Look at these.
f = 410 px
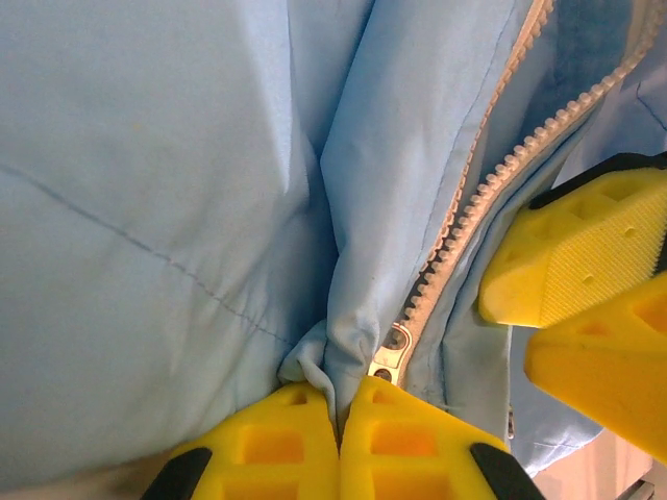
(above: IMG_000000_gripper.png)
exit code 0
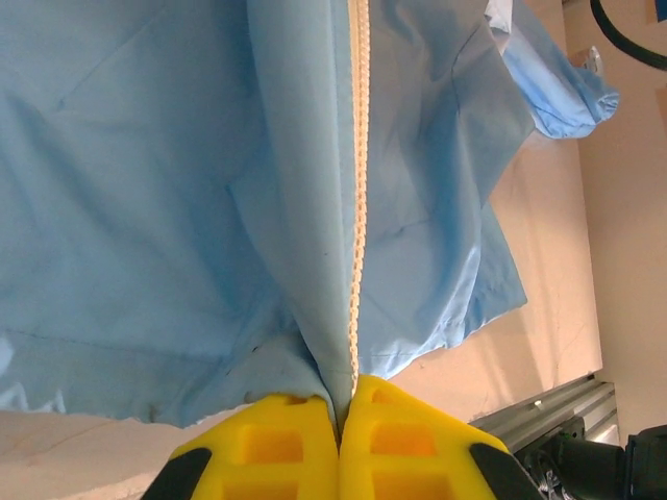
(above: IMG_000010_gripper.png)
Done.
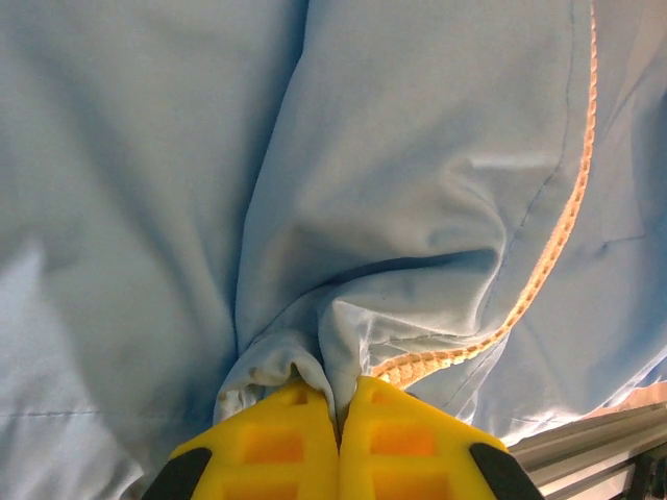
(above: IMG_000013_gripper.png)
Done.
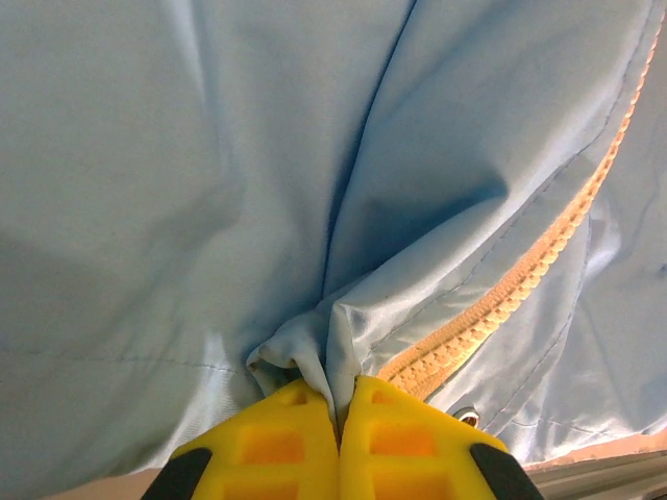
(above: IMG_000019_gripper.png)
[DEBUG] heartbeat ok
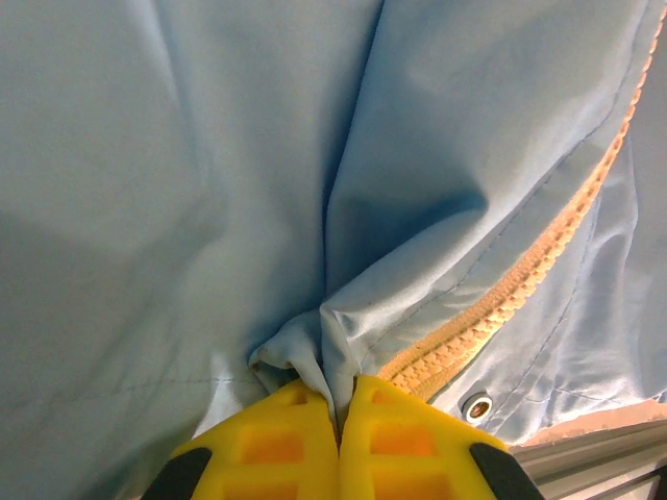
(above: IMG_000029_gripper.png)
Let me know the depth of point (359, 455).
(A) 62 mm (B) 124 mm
(A) 62 mm

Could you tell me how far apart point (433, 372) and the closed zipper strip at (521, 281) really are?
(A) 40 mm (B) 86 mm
(A) 40 mm

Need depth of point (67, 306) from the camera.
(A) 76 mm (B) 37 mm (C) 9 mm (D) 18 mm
(A) 76 mm

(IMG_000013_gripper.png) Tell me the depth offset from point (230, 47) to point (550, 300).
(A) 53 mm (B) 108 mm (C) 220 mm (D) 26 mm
(B) 108 mm

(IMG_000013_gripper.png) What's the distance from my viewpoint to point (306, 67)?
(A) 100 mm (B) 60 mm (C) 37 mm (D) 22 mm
(A) 100 mm

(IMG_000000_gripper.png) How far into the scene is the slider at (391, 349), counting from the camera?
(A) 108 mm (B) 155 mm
(A) 108 mm

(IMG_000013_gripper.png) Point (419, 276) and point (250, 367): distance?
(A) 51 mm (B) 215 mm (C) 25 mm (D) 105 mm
(A) 51 mm

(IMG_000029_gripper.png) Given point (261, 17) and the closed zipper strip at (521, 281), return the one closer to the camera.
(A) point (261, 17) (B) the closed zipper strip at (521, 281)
(A) point (261, 17)

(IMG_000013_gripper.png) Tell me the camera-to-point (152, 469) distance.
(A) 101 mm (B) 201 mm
(A) 101 mm

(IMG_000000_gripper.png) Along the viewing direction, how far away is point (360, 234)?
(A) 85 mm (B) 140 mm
(A) 85 mm

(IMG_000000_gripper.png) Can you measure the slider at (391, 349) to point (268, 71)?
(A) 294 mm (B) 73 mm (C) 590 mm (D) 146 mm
(B) 73 mm

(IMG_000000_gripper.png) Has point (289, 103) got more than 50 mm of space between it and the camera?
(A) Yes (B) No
(A) Yes

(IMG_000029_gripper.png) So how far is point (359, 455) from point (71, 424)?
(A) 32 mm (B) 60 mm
(B) 60 mm

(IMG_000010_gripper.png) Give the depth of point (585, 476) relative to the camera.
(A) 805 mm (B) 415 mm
(B) 415 mm

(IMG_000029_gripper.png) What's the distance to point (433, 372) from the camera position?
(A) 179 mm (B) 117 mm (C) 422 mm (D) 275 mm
(B) 117 mm

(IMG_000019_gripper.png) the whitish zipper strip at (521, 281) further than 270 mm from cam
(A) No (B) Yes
(A) No

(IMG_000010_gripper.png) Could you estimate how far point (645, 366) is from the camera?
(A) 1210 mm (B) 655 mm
(B) 655 mm

